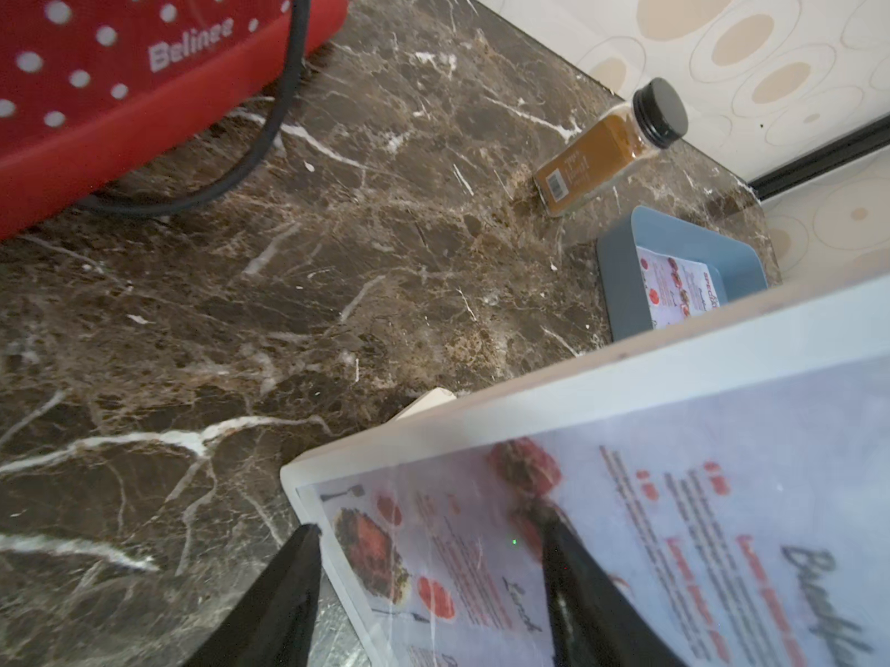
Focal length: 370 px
> The menu at [766, 510] vs the small bottle, which is nearer the lens?
The menu
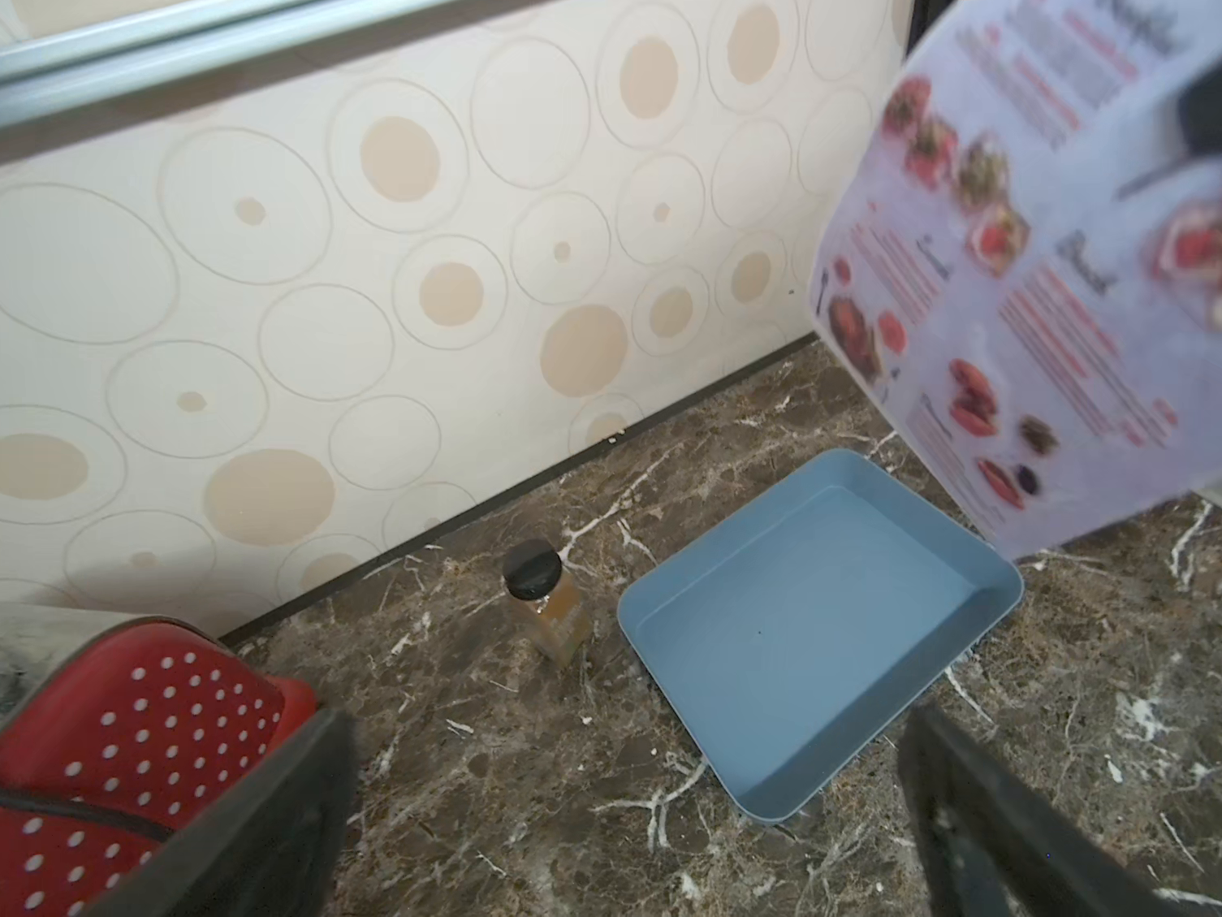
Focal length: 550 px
> The red polka-dot toaster vs the blue-grey tray, which is nearer the lens?
The red polka-dot toaster
